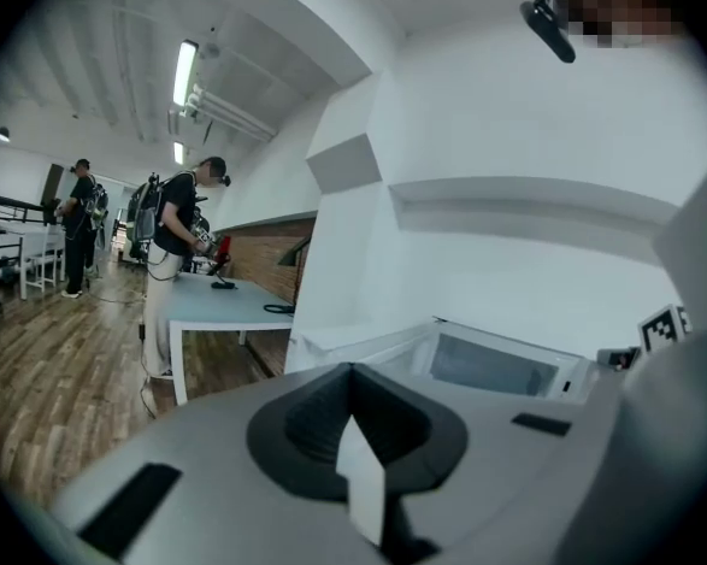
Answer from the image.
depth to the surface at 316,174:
85.9 cm
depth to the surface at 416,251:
76.2 cm
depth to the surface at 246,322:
82.0 cm
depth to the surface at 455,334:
38.1 cm
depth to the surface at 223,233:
322.3 cm
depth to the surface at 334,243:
82.1 cm
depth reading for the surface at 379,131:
61.7 cm
